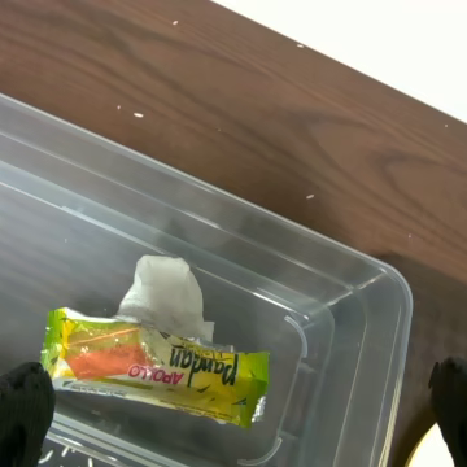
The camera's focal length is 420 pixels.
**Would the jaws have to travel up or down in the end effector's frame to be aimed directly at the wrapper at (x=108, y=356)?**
Move the gripper down.

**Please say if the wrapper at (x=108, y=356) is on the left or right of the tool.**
Left!

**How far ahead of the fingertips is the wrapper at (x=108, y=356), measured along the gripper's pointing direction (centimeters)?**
12.0 cm along the approach axis.

